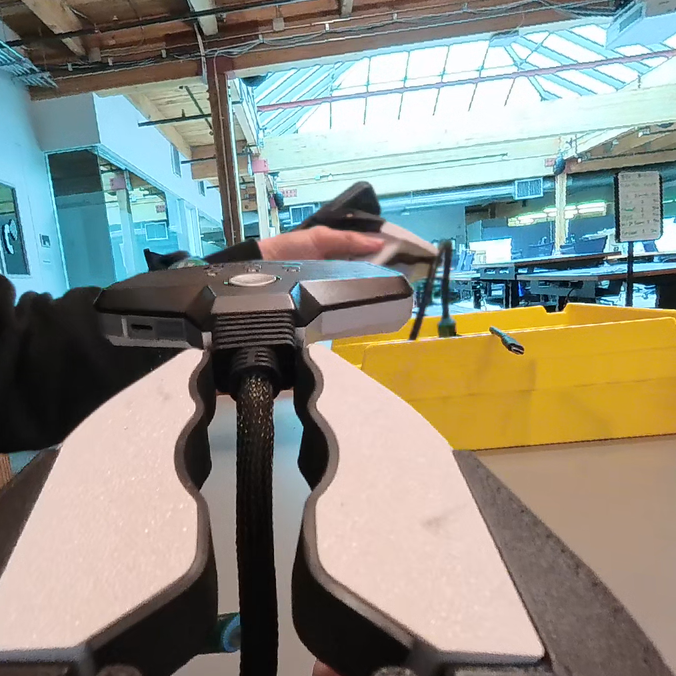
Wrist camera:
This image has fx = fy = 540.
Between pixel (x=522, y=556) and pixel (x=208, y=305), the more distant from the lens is pixel (x=208, y=305).
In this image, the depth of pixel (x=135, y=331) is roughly 16 centimetres.
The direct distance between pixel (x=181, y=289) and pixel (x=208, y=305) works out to 1 centimetre.
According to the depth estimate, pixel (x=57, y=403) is 42 centimetres from the camera.
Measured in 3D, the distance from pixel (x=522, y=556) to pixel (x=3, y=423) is 46 centimetres.
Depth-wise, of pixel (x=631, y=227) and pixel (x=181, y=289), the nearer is pixel (x=181, y=289).
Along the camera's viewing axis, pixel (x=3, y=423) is 41 centimetres out.
